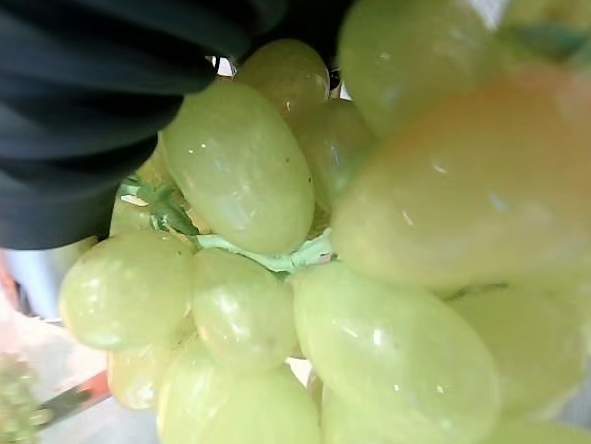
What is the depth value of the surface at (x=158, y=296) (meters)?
0.078 meters
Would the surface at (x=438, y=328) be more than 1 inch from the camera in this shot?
Yes
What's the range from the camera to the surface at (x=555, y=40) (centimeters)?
7.8 centimeters
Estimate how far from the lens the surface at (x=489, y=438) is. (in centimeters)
7.7 centimeters
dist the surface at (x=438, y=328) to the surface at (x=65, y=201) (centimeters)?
7.7 centimeters
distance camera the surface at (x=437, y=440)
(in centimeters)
7.7 centimeters
